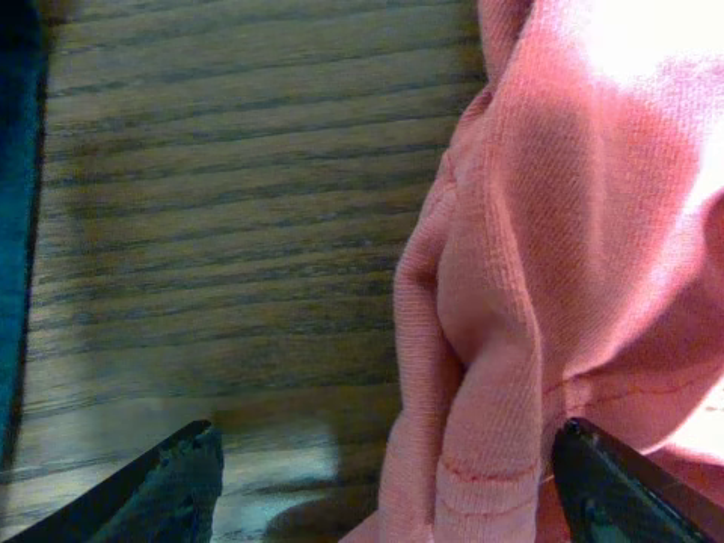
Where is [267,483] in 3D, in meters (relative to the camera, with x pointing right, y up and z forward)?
(-0.019, -0.043, 0.101)

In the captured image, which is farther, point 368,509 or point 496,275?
point 368,509

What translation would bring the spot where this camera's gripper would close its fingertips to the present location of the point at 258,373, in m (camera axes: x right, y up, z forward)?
(-0.025, 0.014, 0.003)

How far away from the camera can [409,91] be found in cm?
9.3

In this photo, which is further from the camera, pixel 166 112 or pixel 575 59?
pixel 166 112

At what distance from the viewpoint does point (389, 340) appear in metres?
0.098

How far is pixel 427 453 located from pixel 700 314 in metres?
0.057

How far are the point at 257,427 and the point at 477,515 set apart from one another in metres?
0.046

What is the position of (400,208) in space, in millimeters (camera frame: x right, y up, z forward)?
(8, 12, 95)

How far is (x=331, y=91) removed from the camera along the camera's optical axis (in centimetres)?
9.2

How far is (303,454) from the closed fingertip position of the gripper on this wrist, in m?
0.017

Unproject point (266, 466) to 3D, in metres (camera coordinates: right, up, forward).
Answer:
(-0.019, -0.040, 0.101)

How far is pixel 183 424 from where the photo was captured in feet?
0.326

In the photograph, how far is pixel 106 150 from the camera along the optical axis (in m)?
0.093

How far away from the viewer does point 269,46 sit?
91mm

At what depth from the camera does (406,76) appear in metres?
0.092

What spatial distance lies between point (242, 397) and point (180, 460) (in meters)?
0.020

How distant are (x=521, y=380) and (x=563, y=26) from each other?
5.3cm

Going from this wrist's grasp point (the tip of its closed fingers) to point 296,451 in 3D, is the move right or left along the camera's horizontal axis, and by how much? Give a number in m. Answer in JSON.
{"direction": "left", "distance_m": 0.018}

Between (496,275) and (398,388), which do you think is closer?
(496,275)

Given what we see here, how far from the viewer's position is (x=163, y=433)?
99 mm

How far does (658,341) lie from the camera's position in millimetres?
89

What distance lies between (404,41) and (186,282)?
0.062 meters
